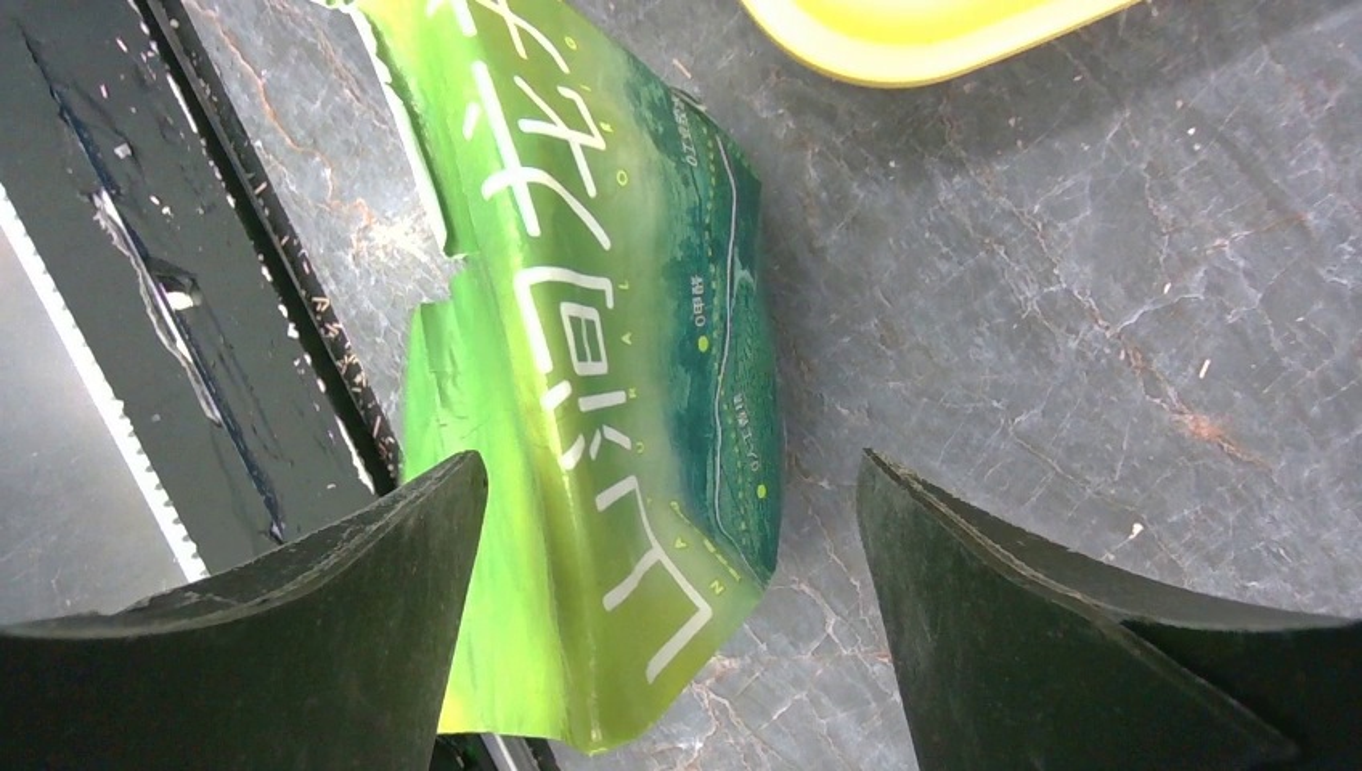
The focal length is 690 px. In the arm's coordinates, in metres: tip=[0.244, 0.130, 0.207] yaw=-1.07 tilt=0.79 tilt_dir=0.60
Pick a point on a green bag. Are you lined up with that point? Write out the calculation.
Green bag: at (593, 362)
Going straight down, the gripper lands at: (683, 438)
Offset right in the image ≈ -0.017 m
Offset up in the image ≈ 0.023 m
Image right, in the arm's axes = (cos(yaw), sin(yaw)) = (cos(-1.07), sin(-1.07)) = (0.480, -0.877)
Image up, in the arm's axes = (-sin(yaw), cos(yaw)) = (0.877, 0.480)
Move = offset right × image right + offset up × image up = -0.017 × (0.480, -0.877) + 0.023 × (0.877, 0.480) = (0.012, 0.026) m
Target = tip + move = (0.244, 0.130) + (0.012, 0.026) = (0.256, 0.156) m
Length of the move = √(0.012² + 0.026²) = 0.029 m
Lined up (within 0.02 m)? 0.029 ≥ 0.02, so no
